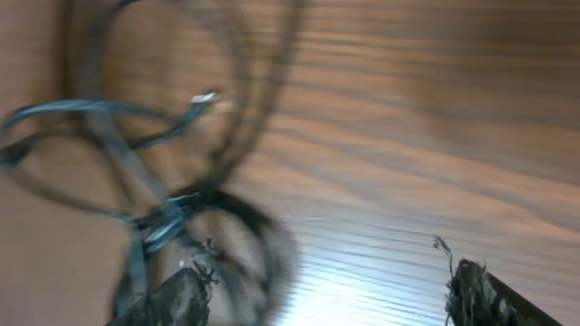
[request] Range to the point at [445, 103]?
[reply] 19.5 centimetres
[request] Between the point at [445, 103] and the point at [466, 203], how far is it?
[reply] 5.1 centimetres
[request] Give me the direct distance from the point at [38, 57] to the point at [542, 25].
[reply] 32.5 centimetres
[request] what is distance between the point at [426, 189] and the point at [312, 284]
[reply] 8.1 centimetres
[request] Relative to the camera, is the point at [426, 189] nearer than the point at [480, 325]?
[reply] No
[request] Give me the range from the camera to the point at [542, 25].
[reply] 17.8 centimetres
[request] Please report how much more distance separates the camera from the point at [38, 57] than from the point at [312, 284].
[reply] 8.1 centimetres
